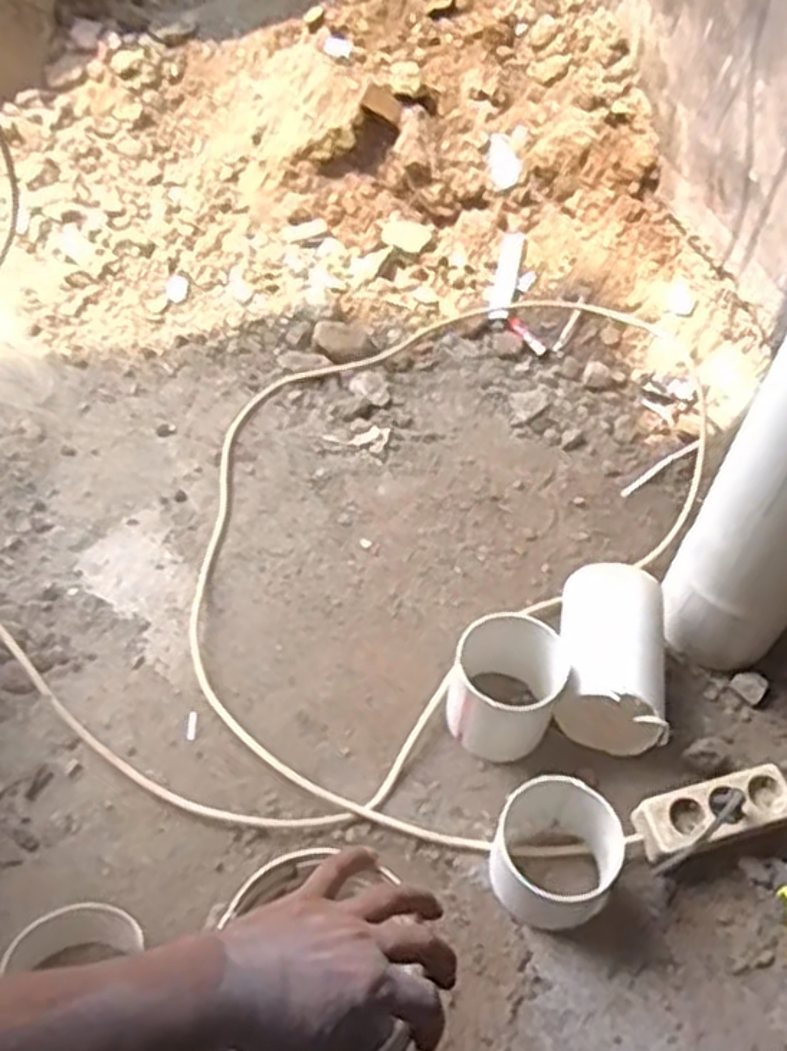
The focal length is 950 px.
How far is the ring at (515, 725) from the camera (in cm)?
100.9
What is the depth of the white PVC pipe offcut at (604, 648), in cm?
105.8
